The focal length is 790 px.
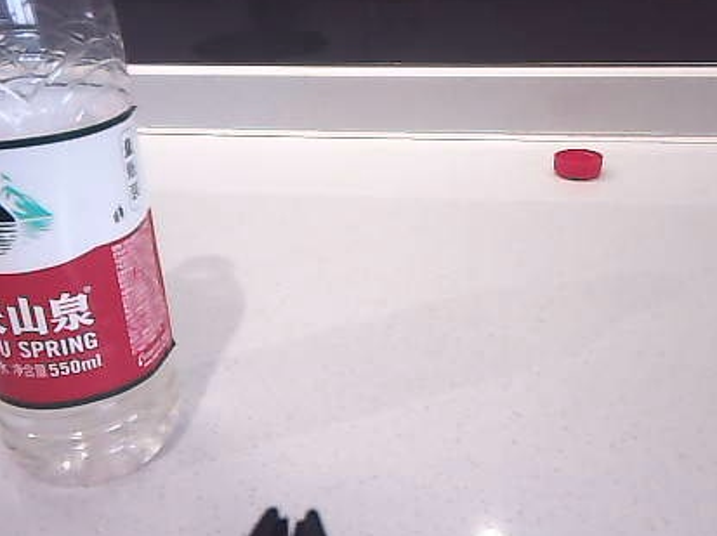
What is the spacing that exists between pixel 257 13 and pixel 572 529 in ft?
1.713

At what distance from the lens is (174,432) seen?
1.029ft

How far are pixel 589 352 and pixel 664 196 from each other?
19.9 centimetres

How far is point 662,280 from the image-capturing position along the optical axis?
404 mm

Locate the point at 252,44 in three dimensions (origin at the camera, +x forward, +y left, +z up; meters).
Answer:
(0.671, 0.091, 0.192)

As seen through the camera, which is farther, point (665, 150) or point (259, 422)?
point (665, 150)

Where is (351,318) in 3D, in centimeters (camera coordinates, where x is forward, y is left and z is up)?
(38.6, 0.3, -2.5)

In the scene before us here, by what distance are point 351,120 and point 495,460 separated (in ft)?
1.371

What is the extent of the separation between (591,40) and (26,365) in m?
0.519

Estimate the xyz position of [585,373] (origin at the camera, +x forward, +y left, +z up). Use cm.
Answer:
(33.4, -9.6, -4.5)

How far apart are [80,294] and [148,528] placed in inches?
3.34

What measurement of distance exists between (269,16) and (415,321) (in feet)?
1.246

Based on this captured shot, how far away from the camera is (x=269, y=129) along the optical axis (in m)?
0.670

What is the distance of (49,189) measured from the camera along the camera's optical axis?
226 mm

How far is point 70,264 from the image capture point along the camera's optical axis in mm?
237

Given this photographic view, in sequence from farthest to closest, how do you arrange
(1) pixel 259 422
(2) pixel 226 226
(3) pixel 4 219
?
(2) pixel 226 226 > (1) pixel 259 422 > (3) pixel 4 219

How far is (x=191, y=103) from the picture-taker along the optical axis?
671mm

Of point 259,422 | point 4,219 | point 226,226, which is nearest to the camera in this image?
point 4,219

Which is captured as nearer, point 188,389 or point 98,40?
point 98,40

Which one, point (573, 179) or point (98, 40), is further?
point (573, 179)

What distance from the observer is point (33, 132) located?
22.0 centimetres

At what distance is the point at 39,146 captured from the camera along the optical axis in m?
0.221

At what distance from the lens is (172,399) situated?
291 mm
